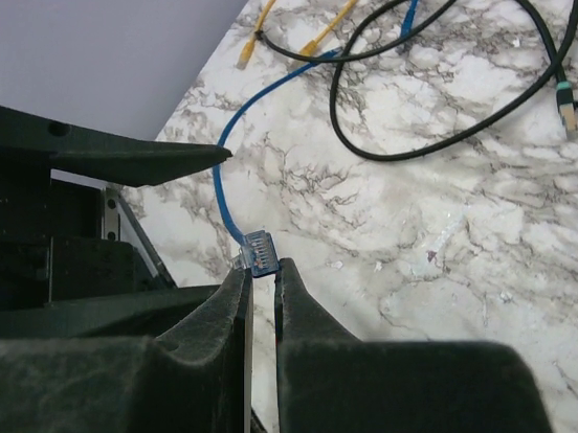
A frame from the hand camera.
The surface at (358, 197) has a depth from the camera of 38.9 cm.
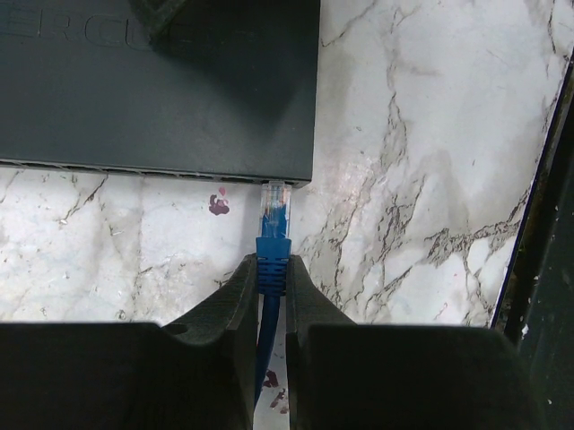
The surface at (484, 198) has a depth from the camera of 17.0 cm.
